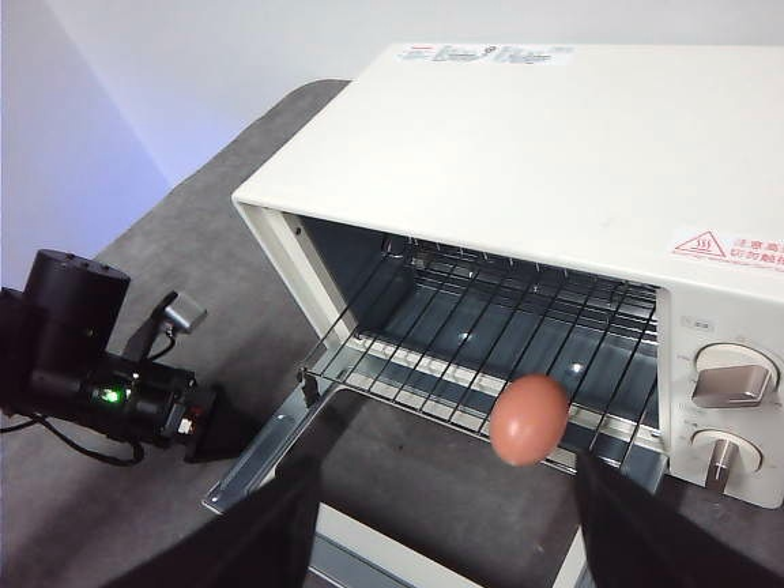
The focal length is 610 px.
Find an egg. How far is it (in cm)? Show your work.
Position in the image: (527, 421)
Edges: (507, 463), (549, 378)
Span in the image = √((549 - 507)² + (463 - 378)²) = 95 px
Actual span ≈ 5.9 cm
Depth = focal length · actual span / span in the image = 610 · 5.9 / 95 = 37.9 cm
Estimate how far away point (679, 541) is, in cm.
8.5
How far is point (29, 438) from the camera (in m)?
0.603
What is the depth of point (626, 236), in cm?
29.3
